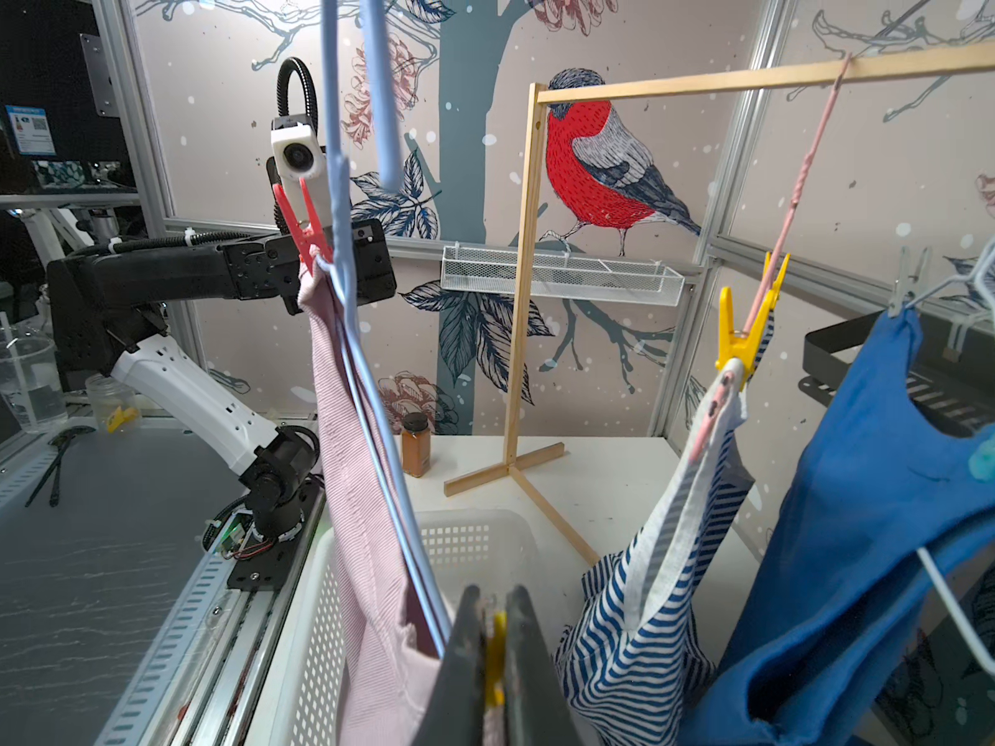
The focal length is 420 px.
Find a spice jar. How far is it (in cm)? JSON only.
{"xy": [416, 428], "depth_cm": 74.8}
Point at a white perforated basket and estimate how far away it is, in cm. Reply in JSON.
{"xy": [482, 550], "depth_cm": 57.7}
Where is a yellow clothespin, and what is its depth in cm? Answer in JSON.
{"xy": [735, 345], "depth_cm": 23.1}
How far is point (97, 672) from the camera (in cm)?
45.7
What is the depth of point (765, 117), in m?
0.74
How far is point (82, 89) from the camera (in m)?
0.72
